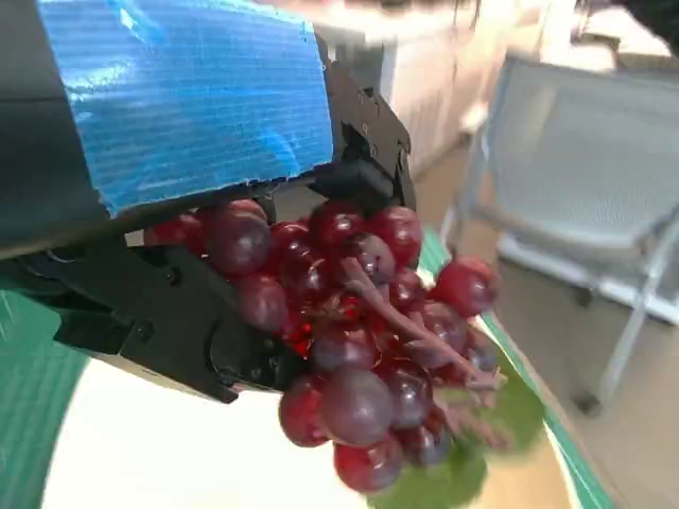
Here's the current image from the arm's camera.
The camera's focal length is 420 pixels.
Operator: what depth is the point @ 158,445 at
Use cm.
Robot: 22.9
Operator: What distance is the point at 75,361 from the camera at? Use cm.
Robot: 29.1
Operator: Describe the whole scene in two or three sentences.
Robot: A black gripper with a strip of blue tape holds a bunch of dark red grapes with their stems showing. Below it are a bright white surface, blurry green shapes and a green surface. A light grey chair stands on the floor in the blurred background.
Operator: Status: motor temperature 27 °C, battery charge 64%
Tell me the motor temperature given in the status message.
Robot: 27 °C
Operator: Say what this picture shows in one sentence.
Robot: A black gripper with blue tape on it is holding a bunch of red grapes.
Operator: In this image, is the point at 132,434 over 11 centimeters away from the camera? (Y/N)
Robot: Y.
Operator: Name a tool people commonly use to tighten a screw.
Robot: A screwdriver
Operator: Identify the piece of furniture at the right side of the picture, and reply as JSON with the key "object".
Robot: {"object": "chair"}
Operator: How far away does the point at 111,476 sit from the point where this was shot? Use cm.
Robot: 20.4
